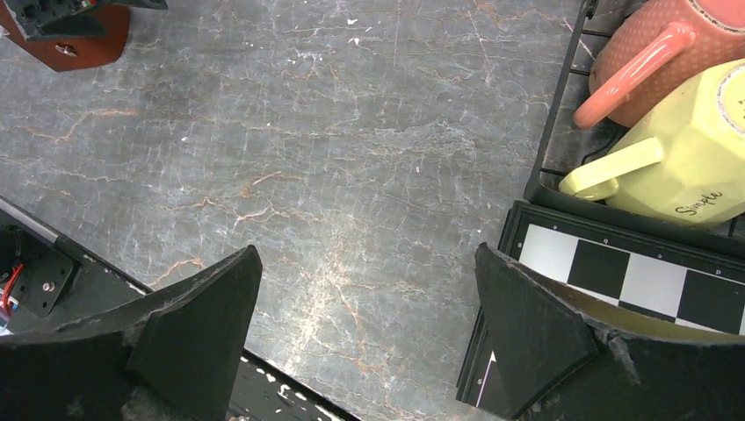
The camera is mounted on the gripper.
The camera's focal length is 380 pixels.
Question: How far do the fingertips need to slide left or right to match up with the yellow cup? In cm, please. Round it.
Answer: Right by 17 centimetres.

Question: Lateral shift needed to align the end effector with the orange mug? In cm, please. Round it.
Answer: Right by 18 centimetres.

Question: how far ahead along the gripper direction is the orange mug
In cm, please. Round it.
Answer: 13 centimetres.

Question: How far in the gripper's pointing direction does the yellow cup lie beyond the fingertips? In cm, please. Round it.
Answer: 7 centimetres.

